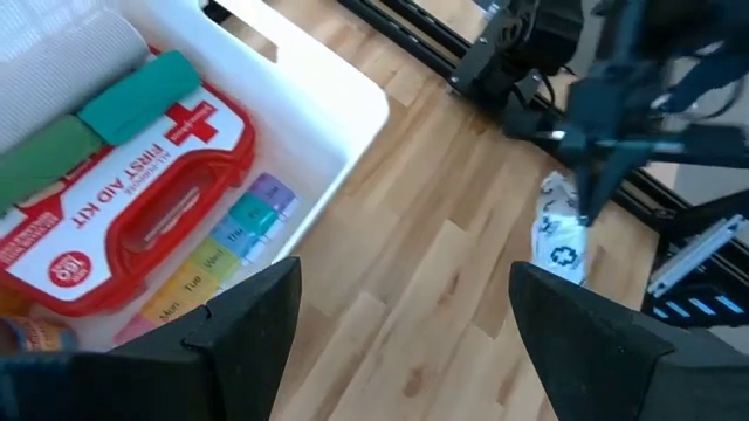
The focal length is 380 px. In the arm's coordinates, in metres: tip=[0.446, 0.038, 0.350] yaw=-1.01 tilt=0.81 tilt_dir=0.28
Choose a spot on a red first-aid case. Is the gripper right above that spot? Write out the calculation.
Red first-aid case: at (129, 222)
Going straight down, the gripper lands at: (300, 355)
Offset right in the image ~ -0.167 m
Offset up in the image ~ 0.101 m
Image right, in the arm's axes = (cos(yaw), sin(yaw)) = (cos(-1.01), sin(-1.01)) = (0.532, -0.847)
Image up, in the arm's axes = (-sin(yaw), cos(yaw)) = (0.847, 0.532)
Move = offset right * image right + offset up * image up = -0.167 * (0.532, -0.847) + 0.101 * (0.847, 0.532) = (-0.003, 0.195) m
New position = tip + move = (0.446, 0.038) + (-0.003, 0.195) = (0.443, 0.233) m
Distance to move = sqrt((-0.003)**2 + 0.195**2) = 0.195 m
Lined up (within 0.02 m)? 0.195 >= 0.02, so no
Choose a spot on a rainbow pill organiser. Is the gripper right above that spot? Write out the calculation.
Rainbow pill organiser: at (240, 234)
Going straight down, the gripper lands at: (300, 355)
Offset right in the image ~ -0.077 m
Offset up in the image ~ 0.120 m
Image right, in the arm's axes = (cos(yaw), sin(yaw)) = (cos(-1.01), sin(-1.01)) = (0.532, -0.847)
Image up, in the arm's axes = (-sin(yaw), cos(yaw)) = (0.847, 0.532)
Move = offset right * image right + offset up * image up = -0.077 * (0.532, -0.847) + 0.120 * (0.847, 0.532) = (0.061, 0.129) m
New position = tip + move = (0.446, 0.038) + (0.061, 0.129) = (0.507, 0.167) m
Distance to move = sqrt(0.061**2 + 0.129**2) = 0.143 m
Lined up (within 0.02 m)? 0.143 >= 0.02, so no
